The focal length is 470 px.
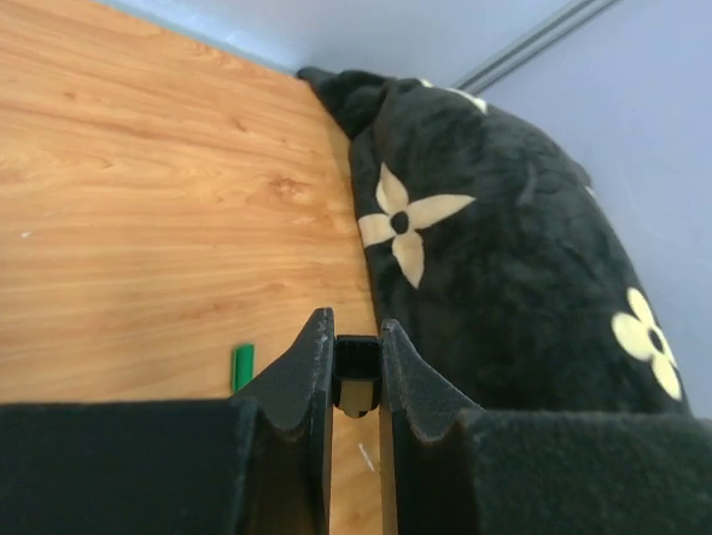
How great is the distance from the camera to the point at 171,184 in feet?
1.174

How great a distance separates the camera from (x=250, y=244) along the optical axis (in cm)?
39.5

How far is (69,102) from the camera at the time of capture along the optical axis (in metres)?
0.319

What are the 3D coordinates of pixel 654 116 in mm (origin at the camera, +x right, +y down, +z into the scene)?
(406, -205, 630)

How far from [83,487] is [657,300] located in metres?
0.746

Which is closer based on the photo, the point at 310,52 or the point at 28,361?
the point at 28,361

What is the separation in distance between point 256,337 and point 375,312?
157 mm

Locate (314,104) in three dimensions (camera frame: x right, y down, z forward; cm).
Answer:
(-5.0, -19.4, 56.2)

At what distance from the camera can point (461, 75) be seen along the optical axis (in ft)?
2.465

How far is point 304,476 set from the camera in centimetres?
6.3

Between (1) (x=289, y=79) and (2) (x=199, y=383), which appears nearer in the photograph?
(2) (x=199, y=383)

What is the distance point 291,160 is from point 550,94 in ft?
1.480

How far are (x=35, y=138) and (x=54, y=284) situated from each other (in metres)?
0.097

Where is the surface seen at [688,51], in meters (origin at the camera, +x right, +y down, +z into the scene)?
(0.434, -0.282, 0.603)

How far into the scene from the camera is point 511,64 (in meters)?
0.725

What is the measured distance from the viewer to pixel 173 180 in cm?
36.0

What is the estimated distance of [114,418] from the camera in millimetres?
34

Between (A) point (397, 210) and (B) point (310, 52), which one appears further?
(B) point (310, 52)

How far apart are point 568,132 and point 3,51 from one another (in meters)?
0.675

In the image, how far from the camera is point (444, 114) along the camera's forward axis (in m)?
0.501

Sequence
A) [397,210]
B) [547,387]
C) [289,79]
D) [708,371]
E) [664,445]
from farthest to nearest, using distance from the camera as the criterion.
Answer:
[708,371], [289,79], [397,210], [547,387], [664,445]

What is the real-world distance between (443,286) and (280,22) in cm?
32.8

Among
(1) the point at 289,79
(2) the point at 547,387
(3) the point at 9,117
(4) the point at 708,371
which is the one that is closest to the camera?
(3) the point at 9,117
